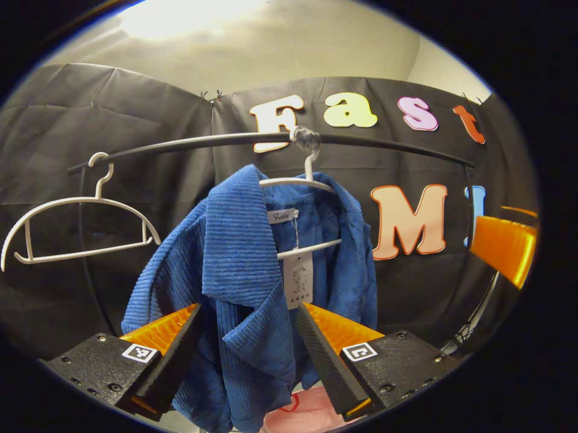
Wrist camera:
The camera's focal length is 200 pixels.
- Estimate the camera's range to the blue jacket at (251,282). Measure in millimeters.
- ~132 mm
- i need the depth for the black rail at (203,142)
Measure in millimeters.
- ~215 mm
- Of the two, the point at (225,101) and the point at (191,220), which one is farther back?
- the point at (225,101)
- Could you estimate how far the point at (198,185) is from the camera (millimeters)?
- ~760 mm
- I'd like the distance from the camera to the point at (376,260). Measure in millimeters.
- ~634 mm
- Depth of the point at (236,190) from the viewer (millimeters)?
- ~155 mm
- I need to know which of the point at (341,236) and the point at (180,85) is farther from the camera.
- the point at (180,85)
